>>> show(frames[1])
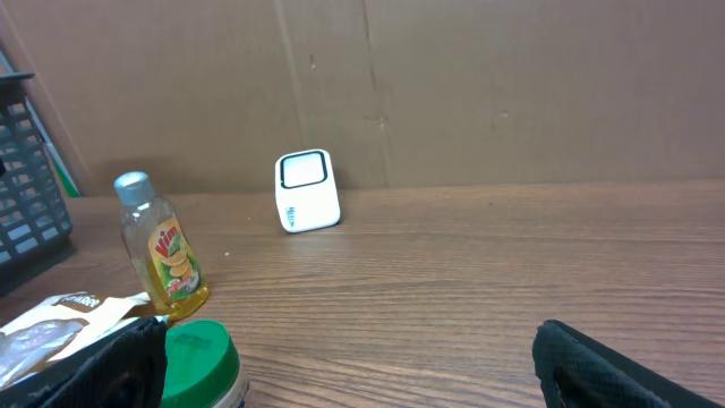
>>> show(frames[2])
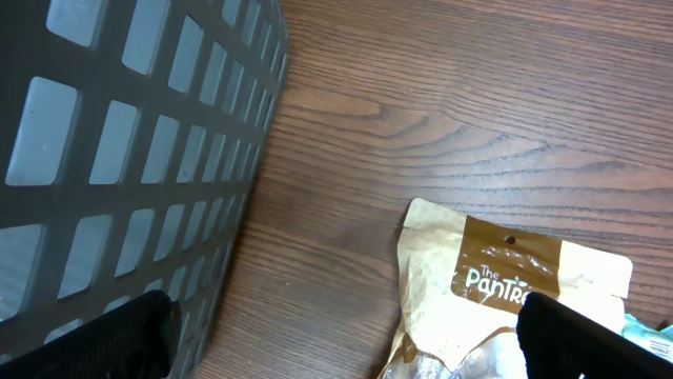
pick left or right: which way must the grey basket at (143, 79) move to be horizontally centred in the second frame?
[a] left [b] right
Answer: [b]
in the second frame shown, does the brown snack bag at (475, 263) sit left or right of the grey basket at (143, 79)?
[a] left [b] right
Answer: [b]
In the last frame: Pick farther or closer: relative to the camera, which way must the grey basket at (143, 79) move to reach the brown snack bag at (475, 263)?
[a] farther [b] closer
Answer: [a]
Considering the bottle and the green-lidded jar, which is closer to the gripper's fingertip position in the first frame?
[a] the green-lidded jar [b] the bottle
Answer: [a]
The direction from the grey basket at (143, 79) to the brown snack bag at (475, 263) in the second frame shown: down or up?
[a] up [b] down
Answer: [b]
